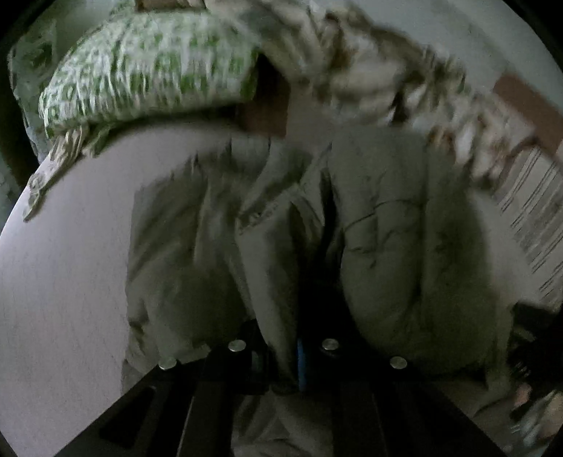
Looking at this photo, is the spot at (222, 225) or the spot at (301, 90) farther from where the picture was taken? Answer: the spot at (301, 90)
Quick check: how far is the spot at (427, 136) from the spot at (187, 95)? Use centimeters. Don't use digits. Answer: forty-nine centimetres
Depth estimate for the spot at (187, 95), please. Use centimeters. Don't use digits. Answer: twenty-eight centimetres
